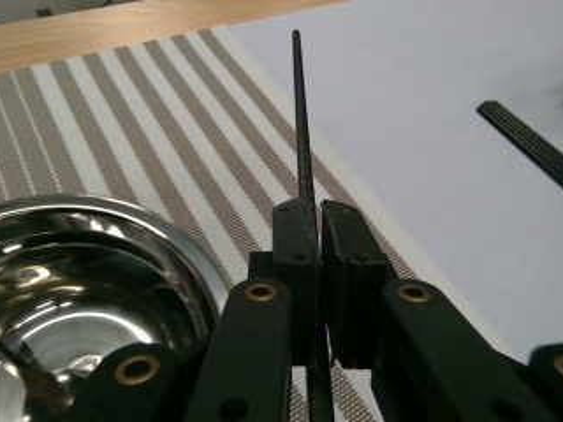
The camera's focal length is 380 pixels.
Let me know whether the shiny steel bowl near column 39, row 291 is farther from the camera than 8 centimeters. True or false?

True

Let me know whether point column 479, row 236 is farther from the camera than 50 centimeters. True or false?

False

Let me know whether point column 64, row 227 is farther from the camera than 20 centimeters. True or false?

False

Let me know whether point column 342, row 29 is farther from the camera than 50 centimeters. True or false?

False

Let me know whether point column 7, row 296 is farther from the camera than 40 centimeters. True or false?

False

